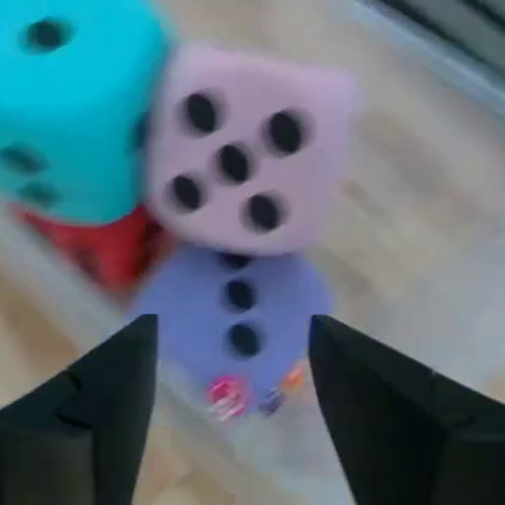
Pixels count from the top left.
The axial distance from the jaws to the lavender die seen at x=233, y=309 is 10 centimeters.
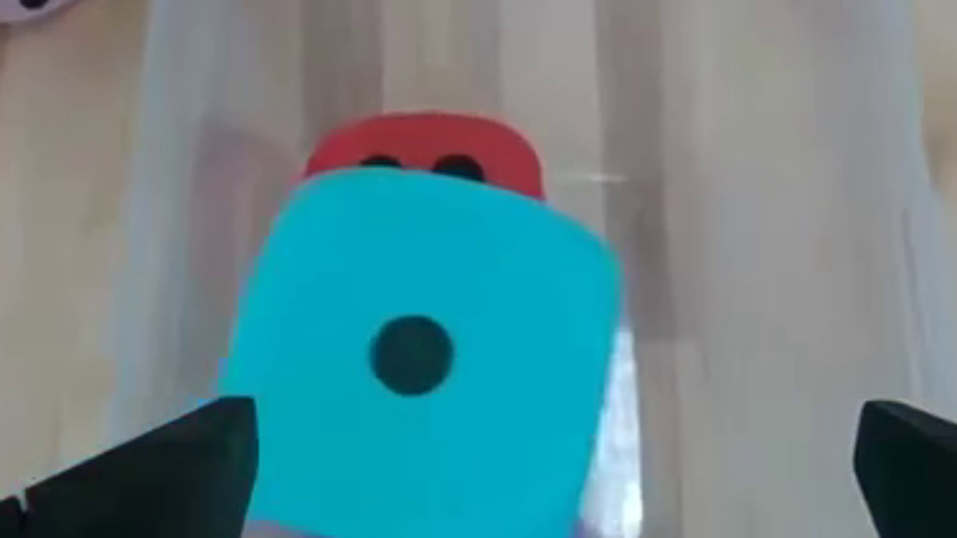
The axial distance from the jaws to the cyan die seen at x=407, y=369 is 6 centimeters.
